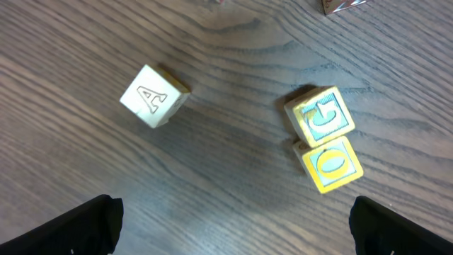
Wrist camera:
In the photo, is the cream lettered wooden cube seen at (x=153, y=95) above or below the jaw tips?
Above.

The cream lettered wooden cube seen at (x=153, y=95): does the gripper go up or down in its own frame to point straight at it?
Up.

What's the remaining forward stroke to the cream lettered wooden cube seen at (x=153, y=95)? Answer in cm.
About 7.0 cm.

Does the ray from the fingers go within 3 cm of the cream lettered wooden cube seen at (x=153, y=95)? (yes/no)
No

